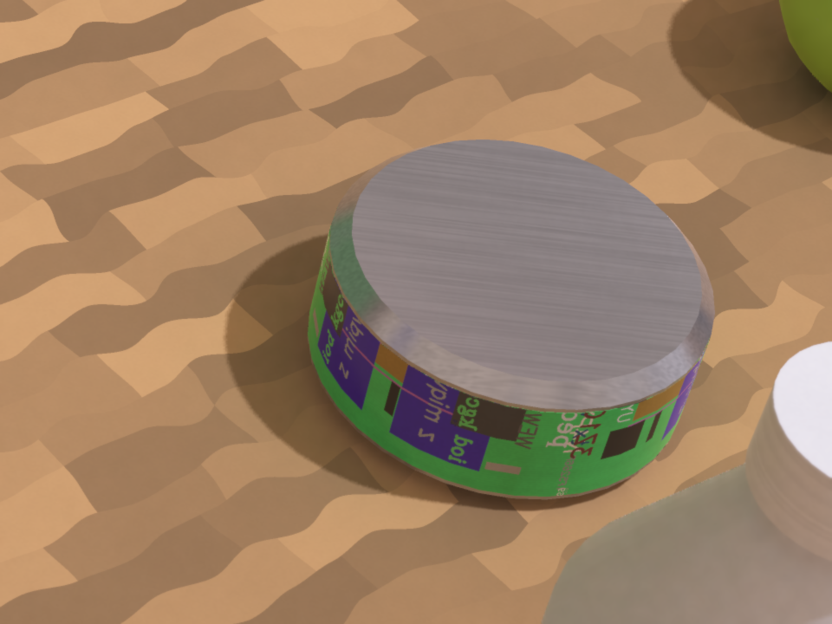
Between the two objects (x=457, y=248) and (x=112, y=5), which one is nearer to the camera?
(x=457, y=248)

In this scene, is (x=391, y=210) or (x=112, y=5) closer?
(x=391, y=210)

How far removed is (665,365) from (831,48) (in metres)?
0.147

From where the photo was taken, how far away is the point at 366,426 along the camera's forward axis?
55.7 cm

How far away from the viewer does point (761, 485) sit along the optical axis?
347 millimetres

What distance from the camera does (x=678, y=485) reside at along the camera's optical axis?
0.574 metres

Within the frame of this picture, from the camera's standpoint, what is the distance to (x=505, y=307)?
0.551 metres

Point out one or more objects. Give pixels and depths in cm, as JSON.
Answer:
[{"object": "can", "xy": [509, 319], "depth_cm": 54.9}]

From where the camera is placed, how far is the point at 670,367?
55.1 cm

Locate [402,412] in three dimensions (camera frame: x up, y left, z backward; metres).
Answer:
(-0.021, 0.003, -0.548)

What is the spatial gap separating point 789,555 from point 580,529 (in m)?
0.209

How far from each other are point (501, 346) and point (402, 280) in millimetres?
26

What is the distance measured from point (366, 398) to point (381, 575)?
0.039 metres

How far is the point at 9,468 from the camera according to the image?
1.762ft

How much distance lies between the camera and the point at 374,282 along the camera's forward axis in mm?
549

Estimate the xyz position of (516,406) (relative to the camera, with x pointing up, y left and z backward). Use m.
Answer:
(-0.019, -0.020, -0.537)

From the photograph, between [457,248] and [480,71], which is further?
[480,71]

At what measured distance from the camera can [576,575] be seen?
14.94 inches
